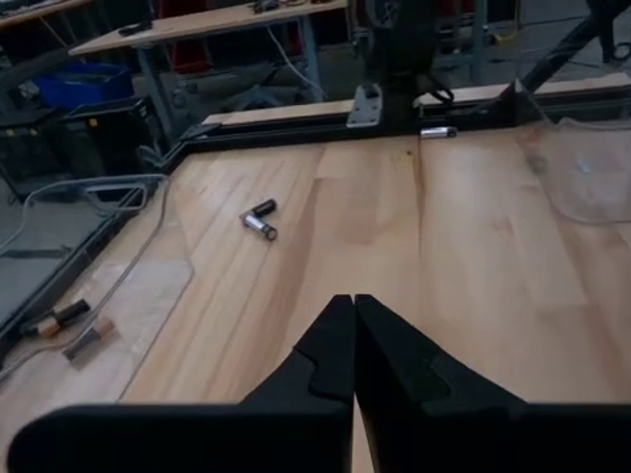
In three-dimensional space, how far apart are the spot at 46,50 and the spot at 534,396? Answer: 172.7 in.
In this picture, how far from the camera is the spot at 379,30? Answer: 22.7 in.
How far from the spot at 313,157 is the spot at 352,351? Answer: 23.5 in.
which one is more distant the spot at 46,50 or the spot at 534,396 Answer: The spot at 46,50.
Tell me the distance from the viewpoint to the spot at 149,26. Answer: 121.0 in.
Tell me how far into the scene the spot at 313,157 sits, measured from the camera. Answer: 25.7 in.
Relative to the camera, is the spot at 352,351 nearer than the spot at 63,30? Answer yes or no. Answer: Yes.
